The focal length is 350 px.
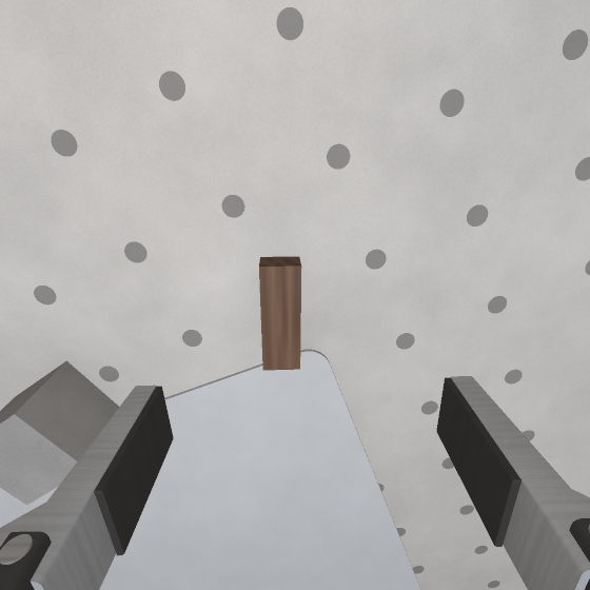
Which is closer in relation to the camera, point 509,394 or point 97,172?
point 97,172

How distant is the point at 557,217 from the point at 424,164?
74 mm

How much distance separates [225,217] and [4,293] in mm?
116

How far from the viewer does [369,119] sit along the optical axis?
0.15 m

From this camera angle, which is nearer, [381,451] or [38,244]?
[38,244]

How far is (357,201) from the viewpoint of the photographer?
16.1 centimetres

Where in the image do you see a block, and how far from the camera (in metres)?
[280, 312], 0.163 metres

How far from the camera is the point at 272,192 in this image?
158 millimetres

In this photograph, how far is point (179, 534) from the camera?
242 millimetres

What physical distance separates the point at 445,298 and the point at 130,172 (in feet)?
0.54

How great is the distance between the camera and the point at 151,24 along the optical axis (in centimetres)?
13.1

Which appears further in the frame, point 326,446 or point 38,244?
point 326,446

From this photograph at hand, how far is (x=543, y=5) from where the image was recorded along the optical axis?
0.14m

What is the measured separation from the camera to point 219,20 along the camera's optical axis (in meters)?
0.13

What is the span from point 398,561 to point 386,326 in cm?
20.7

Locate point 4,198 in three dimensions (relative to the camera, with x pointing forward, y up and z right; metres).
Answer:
(0.153, 0.043, -0.128)

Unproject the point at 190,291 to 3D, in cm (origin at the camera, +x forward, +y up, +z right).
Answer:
(17.4, 0.2, -5.3)

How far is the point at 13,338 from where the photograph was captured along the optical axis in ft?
0.59
